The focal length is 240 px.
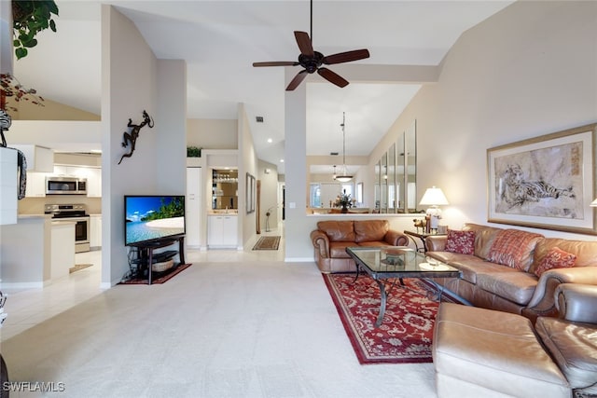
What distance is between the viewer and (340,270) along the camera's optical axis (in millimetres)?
3932

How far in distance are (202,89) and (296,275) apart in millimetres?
4608

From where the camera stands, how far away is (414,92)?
5.89 m

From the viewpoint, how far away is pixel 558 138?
2705mm

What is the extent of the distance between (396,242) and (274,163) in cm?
708

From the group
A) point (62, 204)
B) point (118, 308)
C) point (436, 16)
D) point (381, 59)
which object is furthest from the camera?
point (62, 204)

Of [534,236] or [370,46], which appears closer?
[534,236]

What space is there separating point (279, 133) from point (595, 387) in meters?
7.41

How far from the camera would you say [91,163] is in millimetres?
5754

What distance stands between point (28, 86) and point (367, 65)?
669 cm

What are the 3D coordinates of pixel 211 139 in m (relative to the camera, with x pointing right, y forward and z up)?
(-2.38, 6.61, 1.63)

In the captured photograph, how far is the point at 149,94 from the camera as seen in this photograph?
170 inches

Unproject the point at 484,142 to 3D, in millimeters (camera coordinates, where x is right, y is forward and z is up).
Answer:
(2866, 3729, 876)

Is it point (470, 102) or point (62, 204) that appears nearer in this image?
point (470, 102)

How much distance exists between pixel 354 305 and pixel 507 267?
1858 mm

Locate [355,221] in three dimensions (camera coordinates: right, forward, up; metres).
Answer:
(1.11, 4.68, -0.43)

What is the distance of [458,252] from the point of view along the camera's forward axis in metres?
3.50

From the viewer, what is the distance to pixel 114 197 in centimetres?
340

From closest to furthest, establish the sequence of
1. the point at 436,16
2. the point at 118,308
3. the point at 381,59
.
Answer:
the point at 118,308 < the point at 436,16 < the point at 381,59

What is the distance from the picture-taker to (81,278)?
3795 millimetres

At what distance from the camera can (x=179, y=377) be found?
5.44 feet

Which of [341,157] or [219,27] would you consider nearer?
[219,27]

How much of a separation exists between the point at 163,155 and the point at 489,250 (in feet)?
18.0
